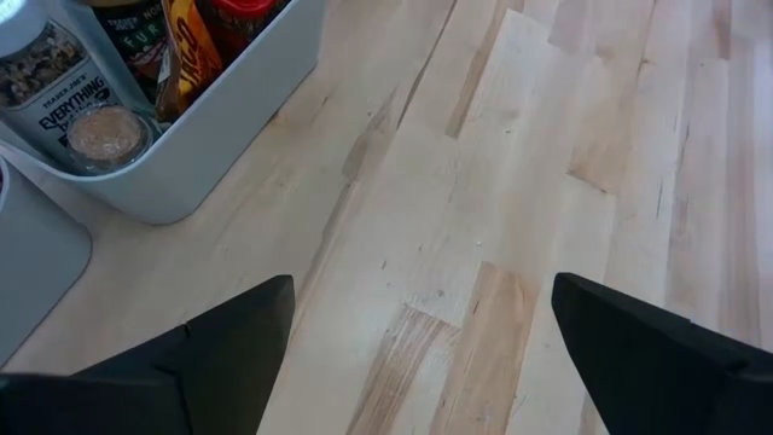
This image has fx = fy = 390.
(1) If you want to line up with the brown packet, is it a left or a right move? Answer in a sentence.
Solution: The brown packet is positioned to the gripper's left.
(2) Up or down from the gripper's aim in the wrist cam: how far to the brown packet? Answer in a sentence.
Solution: In the tool frame, the up-or-down offset from the tool line to the brown packet is 6.2 centimeters up.
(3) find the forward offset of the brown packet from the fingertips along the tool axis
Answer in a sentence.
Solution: The approach-axis offset between the TCP and the brown packet is 10.0 centimeters.
